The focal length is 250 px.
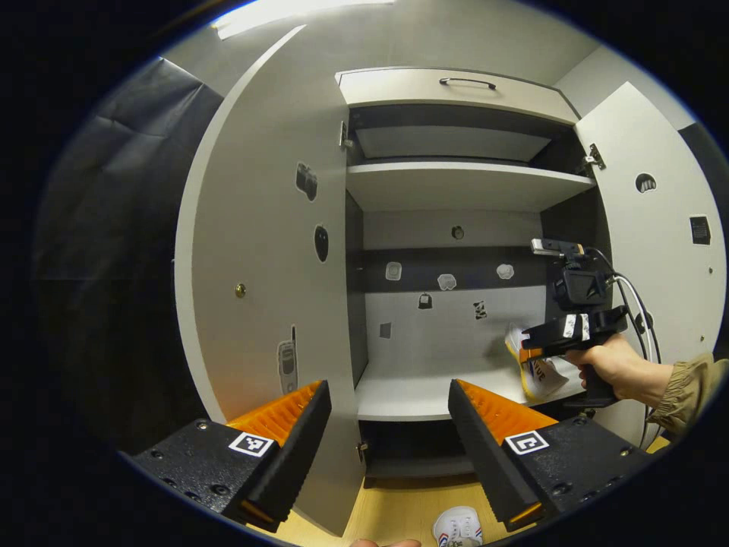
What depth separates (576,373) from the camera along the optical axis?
0.310 meters

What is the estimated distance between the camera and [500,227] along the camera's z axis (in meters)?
0.533

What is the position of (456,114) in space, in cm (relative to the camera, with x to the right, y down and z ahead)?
(16.9, -35.9, 35.5)

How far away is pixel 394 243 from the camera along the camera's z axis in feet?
1.911

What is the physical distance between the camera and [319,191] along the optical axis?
0.238 meters

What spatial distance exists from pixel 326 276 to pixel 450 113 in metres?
0.425

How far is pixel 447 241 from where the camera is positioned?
56.0cm

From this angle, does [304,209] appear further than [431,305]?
No

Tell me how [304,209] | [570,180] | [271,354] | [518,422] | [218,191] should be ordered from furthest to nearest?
[570,180], [304,209], [271,354], [218,191], [518,422]

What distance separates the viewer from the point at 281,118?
0.145 meters

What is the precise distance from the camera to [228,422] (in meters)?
0.084

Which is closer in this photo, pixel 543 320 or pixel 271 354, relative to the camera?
pixel 271 354

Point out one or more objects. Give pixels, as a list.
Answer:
- matching white canvas shoe (458,526)

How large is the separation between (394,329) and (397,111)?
0.566 meters

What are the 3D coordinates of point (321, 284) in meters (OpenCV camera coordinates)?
(-0.043, 0.012, 0.241)

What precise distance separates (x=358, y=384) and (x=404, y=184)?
1.510 ft

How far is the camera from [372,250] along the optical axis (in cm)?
59.2

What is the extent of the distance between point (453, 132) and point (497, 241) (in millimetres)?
321
